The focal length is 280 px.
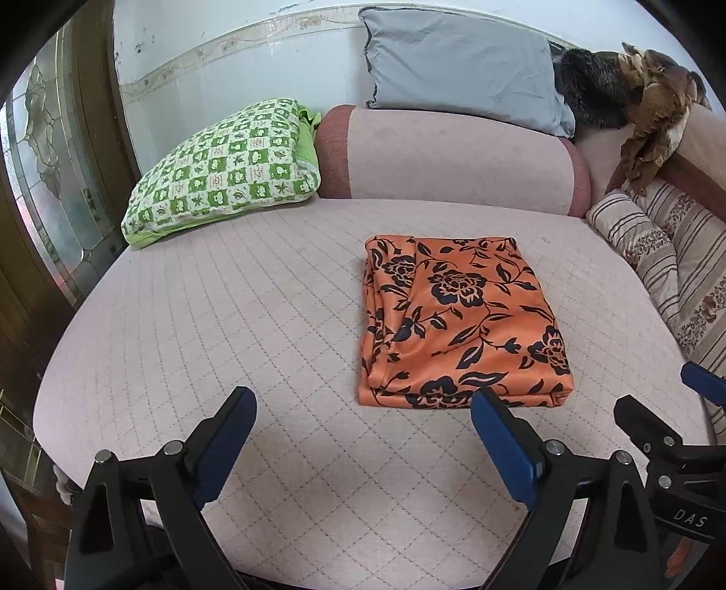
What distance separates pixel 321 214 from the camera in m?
0.588

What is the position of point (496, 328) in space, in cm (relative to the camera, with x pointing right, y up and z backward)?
(14.3, -1.9, -27.1)

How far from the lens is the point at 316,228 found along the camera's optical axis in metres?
0.540

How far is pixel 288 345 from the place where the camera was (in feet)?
1.101

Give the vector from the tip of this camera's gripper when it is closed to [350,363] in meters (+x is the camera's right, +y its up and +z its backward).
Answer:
(-0.011, -0.024, -0.182)

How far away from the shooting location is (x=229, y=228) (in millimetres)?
566

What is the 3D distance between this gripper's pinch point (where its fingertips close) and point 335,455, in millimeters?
149

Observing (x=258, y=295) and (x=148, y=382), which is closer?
(x=148, y=382)

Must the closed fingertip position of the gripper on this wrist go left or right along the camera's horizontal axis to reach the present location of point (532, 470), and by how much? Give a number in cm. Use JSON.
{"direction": "right", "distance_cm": 5.2}

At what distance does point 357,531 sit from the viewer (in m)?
0.186

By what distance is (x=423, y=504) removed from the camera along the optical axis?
200mm

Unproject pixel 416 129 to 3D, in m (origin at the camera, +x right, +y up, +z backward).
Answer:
(0.137, 0.446, -0.575)

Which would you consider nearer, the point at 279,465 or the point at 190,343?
the point at 279,465

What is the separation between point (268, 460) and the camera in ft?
0.762

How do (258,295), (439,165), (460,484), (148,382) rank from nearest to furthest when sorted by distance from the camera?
(460,484) < (148,382) < (258,295) < (439,165)

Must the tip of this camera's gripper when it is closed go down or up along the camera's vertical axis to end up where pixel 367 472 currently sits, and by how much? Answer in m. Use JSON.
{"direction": "down", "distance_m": 0.112}

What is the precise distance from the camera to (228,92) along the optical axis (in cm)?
68.3

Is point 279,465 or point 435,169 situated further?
point 435,169

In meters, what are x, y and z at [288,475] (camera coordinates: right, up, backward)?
(-0.067, -0.153, -0.222)

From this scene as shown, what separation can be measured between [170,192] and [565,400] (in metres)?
0.780

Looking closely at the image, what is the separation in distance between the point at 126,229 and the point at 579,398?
92.4 centimetres

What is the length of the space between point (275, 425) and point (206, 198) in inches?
19.67

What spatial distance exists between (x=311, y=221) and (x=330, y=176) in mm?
171

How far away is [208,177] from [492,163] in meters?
0.673

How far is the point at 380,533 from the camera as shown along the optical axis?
18.3cm

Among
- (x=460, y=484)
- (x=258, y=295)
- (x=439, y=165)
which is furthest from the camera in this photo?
(x=439, y=165)

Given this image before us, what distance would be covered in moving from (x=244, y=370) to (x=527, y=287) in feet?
1.236
